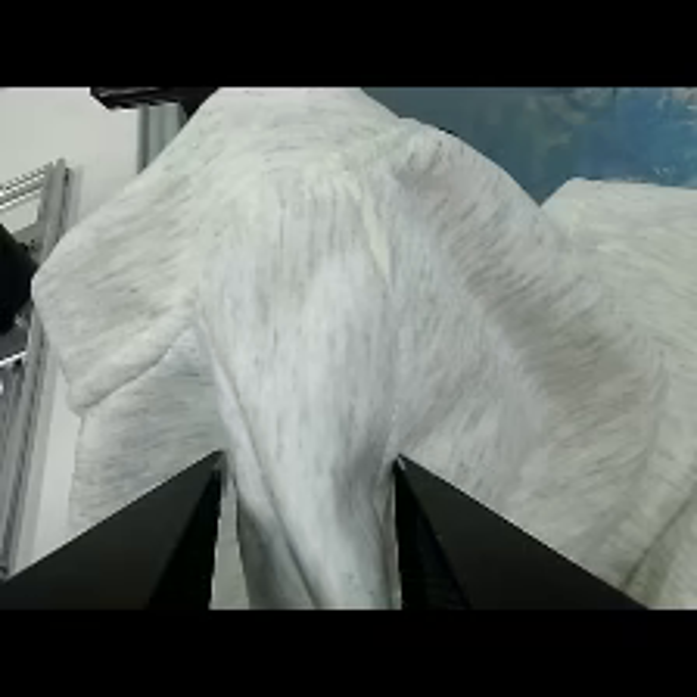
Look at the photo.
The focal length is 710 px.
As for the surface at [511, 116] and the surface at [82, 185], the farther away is the surface at [82, 185].
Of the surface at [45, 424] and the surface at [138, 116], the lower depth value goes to the surface at [45, 424].
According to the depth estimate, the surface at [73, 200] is 74.0 centimeters from the camera.
